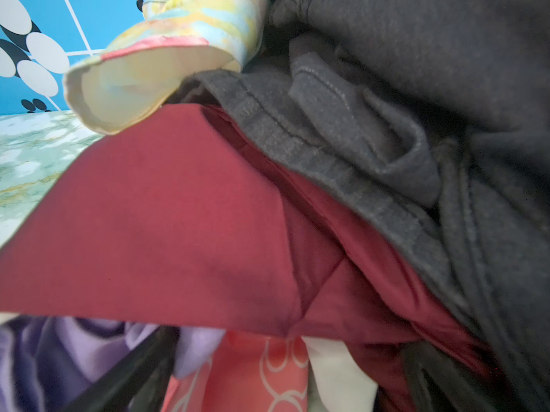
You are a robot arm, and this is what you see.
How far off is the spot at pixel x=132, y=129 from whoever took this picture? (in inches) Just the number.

4.1

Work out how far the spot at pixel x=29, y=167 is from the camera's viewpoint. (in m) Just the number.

0.309

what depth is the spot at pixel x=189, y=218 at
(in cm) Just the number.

8.6

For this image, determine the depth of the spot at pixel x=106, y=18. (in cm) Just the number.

35.5

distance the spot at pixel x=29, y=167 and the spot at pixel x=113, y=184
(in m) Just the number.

0.334

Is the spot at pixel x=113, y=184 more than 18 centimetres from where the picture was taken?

no

